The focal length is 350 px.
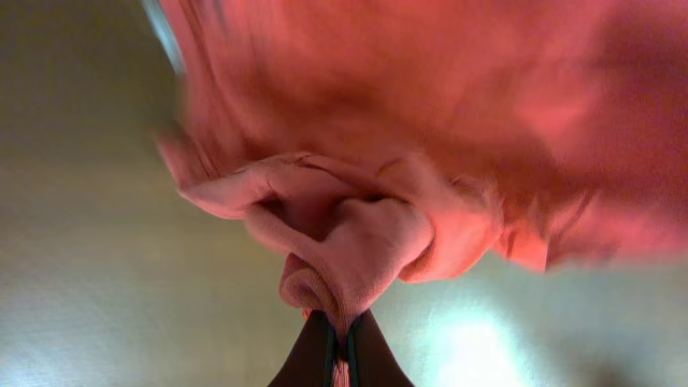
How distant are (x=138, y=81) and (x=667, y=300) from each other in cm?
59.1

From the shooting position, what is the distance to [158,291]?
0.29 metres

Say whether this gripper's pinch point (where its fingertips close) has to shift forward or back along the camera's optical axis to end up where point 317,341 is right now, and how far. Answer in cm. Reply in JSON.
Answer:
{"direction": "back", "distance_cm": 2.6}

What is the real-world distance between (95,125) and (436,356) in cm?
36.6

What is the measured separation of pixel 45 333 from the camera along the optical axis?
0.27 metres

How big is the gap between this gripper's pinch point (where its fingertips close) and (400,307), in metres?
0.25

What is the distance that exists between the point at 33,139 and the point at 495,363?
0.46 metres

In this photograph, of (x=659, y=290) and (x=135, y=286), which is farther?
(x=659, y=290)

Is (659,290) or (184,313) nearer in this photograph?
(184,313)

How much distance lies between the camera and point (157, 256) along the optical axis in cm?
28.8

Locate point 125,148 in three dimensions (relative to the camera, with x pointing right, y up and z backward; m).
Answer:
(-0.177, 0.037, -0.279)

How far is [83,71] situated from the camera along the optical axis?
27.1 cm

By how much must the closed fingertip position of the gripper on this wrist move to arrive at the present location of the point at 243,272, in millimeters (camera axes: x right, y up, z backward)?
(-87, -34, -207)

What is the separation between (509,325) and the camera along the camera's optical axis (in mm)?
357

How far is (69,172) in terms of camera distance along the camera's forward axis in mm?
272

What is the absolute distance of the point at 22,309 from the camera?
10.61 inches

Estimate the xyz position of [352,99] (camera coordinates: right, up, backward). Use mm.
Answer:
(5, 71, -262)

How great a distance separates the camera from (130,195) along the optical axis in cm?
28.2

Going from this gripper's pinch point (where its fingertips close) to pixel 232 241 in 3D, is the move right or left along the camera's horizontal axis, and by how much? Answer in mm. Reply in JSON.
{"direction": "left", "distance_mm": 95}

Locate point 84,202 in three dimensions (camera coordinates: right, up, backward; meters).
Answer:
(-0.207, -0.007, -0.275)

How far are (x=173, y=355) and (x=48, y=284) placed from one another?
0.11 m

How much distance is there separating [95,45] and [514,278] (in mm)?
431

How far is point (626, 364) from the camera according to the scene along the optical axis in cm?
39.0

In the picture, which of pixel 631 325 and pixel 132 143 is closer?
pixel 132 143

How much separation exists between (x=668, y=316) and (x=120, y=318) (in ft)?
1.87
